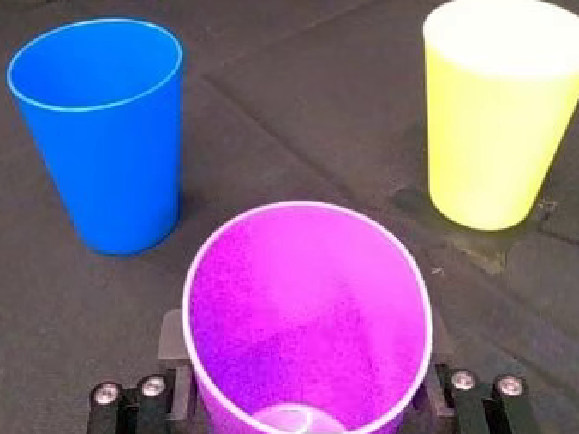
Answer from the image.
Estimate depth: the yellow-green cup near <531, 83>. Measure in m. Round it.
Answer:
It's about 0.23 m away.
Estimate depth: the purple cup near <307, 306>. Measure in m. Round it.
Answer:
It's about 0.19 m away.
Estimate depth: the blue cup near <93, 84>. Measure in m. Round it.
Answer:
It's about 0.28 m away.
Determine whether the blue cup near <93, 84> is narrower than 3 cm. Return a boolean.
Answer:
false
